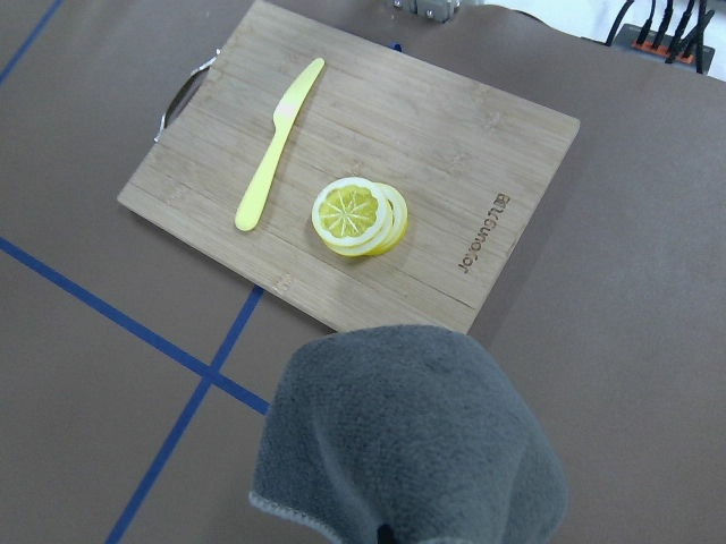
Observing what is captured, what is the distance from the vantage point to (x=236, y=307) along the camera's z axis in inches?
17.45

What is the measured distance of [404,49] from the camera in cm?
48.2

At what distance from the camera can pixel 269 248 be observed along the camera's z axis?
0.44 m

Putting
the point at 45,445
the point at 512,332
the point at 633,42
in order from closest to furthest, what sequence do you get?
the point at 512,332, the point at 45,445, the point at 633,42

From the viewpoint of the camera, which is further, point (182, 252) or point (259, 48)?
point (259, 48)

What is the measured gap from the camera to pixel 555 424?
37.0 centimetres

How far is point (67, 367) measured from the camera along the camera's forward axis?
0.46 metres

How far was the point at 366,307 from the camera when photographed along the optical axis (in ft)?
1.33

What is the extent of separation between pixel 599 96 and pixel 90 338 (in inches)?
18.99

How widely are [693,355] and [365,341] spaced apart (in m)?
0.29

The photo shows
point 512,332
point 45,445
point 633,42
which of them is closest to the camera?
point 512,332

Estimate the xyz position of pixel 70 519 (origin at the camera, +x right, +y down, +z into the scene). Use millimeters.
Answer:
(-234, 199, 416)

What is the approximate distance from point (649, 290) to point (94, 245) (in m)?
0.47

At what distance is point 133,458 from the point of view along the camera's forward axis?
1.382 feet

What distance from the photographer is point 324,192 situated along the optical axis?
0.42m

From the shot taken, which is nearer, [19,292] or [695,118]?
[695,118]

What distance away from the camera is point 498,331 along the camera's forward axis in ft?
1.30

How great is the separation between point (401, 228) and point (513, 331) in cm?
11.5

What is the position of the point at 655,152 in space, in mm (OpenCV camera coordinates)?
(229, -93, 413)

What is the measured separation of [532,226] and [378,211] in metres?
0.12

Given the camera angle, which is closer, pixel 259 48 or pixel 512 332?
pixel 512 332

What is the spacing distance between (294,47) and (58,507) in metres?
0.45

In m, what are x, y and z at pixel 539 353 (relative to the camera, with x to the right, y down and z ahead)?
(0.129, 0.061, 0.385)
